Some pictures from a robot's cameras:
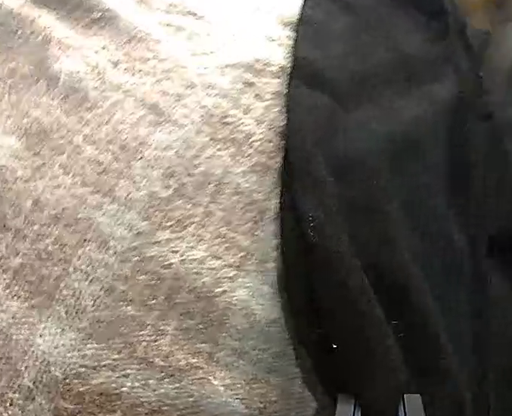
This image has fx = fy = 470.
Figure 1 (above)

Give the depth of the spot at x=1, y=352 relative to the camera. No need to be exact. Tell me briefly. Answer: 4in or so.
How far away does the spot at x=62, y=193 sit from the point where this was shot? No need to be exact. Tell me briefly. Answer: That's 5in.
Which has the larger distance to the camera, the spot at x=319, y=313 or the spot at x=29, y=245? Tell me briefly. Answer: I'd go with the spot at x=319, y=313.
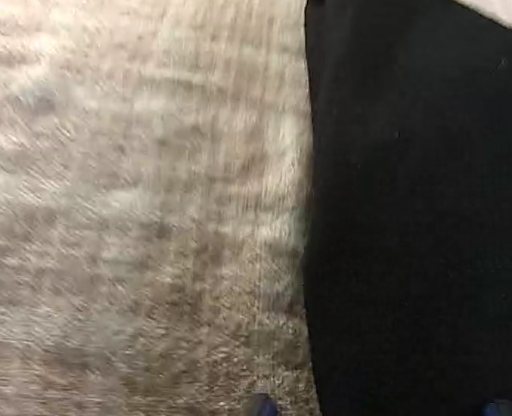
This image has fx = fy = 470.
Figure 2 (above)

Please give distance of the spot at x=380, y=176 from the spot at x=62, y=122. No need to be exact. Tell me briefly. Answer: My estimate is 4in.
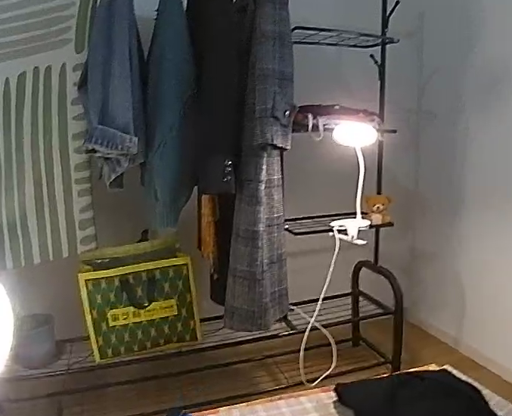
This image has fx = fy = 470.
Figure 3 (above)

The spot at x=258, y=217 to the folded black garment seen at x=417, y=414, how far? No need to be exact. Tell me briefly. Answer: Roughly 26in in a straight line.
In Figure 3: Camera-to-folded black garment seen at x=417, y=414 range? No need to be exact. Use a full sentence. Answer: The camera is 29in from the folded black garment seen at x=417, y=414.
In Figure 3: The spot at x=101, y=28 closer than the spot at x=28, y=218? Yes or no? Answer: Yes.
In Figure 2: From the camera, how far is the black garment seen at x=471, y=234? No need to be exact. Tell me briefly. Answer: 5in, roughly.
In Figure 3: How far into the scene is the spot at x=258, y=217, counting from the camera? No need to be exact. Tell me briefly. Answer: I'd estimate 48in.
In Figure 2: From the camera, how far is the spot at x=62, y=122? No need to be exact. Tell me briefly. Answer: Depth: 6in.
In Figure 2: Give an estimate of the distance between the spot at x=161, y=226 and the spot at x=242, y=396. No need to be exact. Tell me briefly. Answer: Around 2in, point to point.
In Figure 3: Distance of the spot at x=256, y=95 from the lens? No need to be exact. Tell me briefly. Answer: 46in.
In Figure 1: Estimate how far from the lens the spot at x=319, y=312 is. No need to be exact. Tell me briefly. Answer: 6in.
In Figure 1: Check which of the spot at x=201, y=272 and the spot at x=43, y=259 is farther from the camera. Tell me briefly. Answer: The spot at x=201, y=272 is more distant.
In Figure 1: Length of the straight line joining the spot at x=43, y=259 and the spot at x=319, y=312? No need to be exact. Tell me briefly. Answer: Close to 4in.
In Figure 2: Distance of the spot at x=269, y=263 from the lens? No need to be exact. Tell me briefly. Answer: Roughly 6in.
